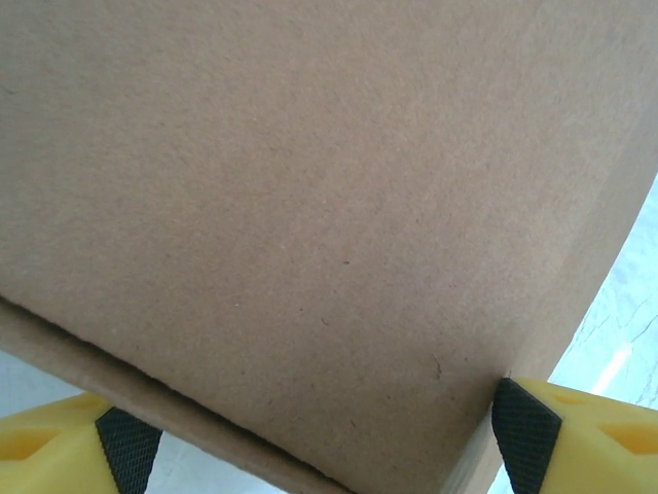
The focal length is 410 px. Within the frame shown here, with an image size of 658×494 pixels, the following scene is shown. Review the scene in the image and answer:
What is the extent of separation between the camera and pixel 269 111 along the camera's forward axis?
0.073 m

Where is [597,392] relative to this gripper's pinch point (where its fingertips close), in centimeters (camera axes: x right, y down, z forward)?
(10.7, 2.2, 6.5)

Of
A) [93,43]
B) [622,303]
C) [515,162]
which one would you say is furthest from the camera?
[622,303]

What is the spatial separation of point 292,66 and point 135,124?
0.096 feet

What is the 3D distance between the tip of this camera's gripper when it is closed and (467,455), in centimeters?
3.6

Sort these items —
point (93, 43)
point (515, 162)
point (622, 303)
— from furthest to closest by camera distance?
point (622, 303), point (515, 162), point (93, 43)

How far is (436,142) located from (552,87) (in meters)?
0.031

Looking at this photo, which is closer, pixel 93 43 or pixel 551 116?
pixel 93 43

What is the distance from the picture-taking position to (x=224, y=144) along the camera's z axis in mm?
72

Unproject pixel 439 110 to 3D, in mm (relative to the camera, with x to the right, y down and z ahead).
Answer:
(23, -28, 81)

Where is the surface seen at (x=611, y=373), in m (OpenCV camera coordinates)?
(0.115, 0.050, 0.159)

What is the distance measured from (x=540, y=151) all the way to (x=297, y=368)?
0.229 ft

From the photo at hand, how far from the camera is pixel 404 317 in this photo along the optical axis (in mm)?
84

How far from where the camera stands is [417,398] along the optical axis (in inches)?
3.42

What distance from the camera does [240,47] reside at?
0.232ft

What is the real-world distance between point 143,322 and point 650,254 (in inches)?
7.64

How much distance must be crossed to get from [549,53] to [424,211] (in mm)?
44

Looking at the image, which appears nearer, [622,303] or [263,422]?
[263,422]

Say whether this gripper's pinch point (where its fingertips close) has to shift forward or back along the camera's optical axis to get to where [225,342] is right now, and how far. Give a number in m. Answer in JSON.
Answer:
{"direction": "back", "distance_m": 0.018}

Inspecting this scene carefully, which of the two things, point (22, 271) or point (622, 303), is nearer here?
point (22, 271)

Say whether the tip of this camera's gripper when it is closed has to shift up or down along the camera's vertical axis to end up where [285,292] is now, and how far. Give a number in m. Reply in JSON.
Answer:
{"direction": "up", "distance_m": 0.027}

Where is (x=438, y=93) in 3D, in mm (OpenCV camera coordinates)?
(23, -31, 80)

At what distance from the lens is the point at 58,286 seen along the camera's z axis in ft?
0.222

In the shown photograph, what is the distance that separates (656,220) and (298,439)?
177 millimetres

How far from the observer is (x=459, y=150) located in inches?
3.26

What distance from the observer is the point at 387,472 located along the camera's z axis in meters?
0.087

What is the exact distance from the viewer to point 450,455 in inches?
3.58
